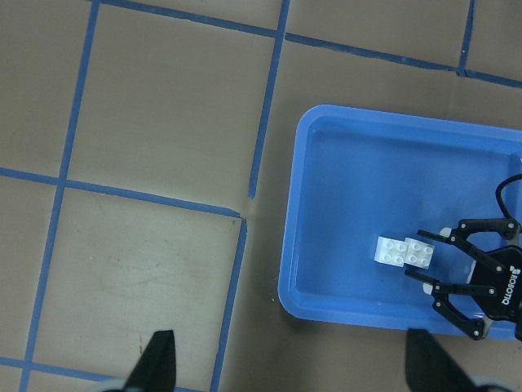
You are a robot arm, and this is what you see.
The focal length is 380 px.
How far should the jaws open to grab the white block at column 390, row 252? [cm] Approx. 3.7 cm
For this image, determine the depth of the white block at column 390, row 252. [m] Approx. 0.480 m
